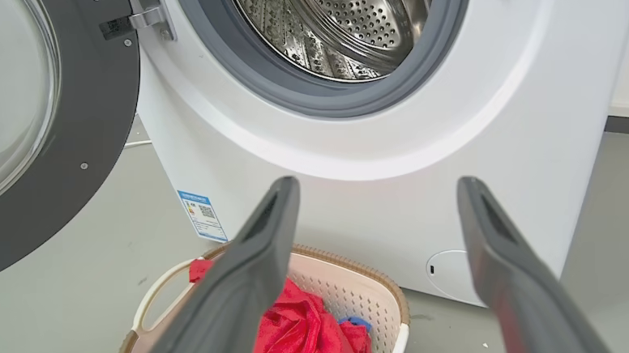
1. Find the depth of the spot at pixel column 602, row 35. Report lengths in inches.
~11.2in
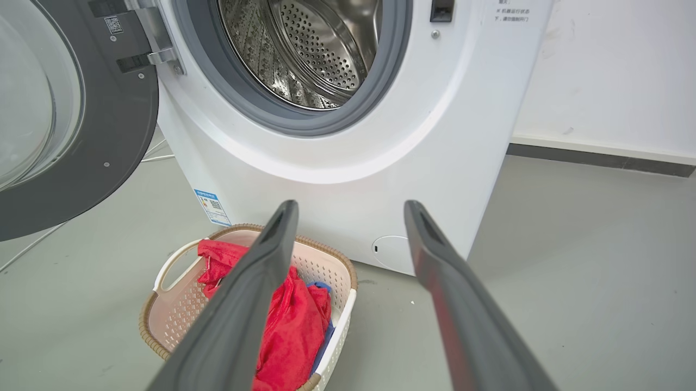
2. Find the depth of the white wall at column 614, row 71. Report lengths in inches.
~26.2in
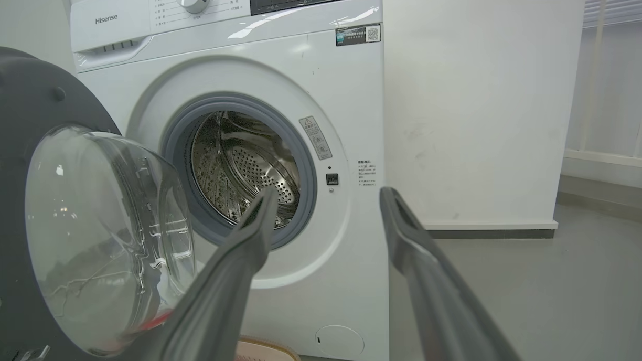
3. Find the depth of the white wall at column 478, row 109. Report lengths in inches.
~35.1in
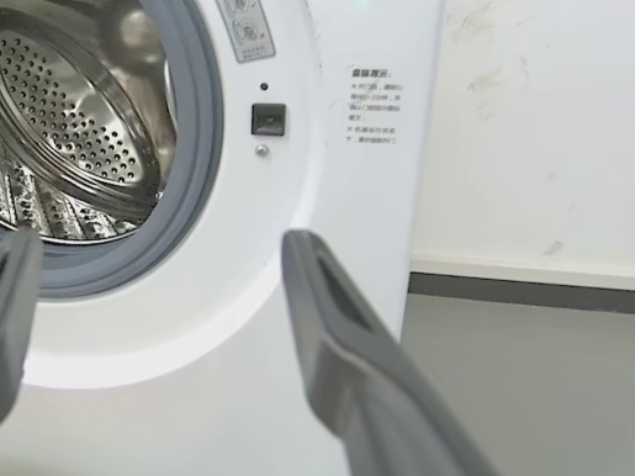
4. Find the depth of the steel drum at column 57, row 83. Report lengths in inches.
~30.1in
